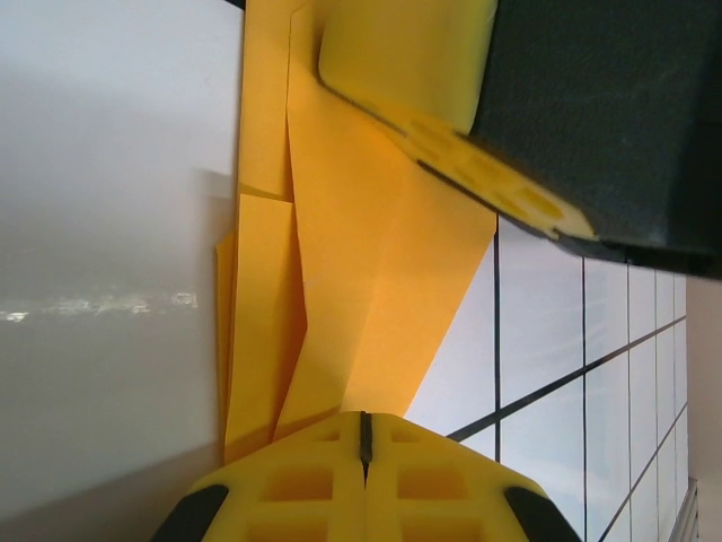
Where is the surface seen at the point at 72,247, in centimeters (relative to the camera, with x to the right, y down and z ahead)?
(-4.0, -0.4, 6.1)

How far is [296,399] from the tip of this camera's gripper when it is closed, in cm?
1.7

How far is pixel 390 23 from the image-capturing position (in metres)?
0.076

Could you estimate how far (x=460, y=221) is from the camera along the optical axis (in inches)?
5.34

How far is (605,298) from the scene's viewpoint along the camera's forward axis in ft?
0.852

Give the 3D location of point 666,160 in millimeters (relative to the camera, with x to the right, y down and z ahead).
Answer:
(46, -17, 66)

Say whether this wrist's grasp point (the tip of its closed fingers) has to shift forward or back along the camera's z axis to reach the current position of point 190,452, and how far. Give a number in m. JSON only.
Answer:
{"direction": "back", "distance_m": 0.020}

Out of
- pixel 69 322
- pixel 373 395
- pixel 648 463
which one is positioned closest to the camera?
pixel 69 322

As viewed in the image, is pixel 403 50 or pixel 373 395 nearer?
pixel 403 50

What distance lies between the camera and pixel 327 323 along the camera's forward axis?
3.77 inches

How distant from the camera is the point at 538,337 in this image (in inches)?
7.23

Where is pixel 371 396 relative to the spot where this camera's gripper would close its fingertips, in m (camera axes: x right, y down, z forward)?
(0.002, -0.005, 0.013)

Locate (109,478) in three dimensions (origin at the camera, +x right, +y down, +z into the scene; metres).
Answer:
(-0.036, 0.030, 0.065)

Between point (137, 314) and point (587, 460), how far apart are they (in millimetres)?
244

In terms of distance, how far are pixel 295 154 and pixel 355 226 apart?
0.021 meters

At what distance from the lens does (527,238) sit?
0.177 m

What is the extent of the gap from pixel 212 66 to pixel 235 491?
69mm

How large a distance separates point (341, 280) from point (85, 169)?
0.052 metres

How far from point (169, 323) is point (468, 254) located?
0.310 feet

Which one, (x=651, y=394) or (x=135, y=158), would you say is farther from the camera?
(x=651, y=394)

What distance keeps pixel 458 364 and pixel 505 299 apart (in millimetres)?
38

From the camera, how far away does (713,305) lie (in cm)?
54.1

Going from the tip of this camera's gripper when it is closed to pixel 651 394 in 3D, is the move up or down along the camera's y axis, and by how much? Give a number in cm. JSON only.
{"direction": "down", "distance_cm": 6.4}

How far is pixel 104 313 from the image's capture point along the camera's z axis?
6.4cm

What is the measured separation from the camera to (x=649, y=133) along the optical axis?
66mm

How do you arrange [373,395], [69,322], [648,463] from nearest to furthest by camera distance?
[69,322], [373,395], [648,463]

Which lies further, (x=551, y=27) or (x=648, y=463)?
(x=648, y=463)
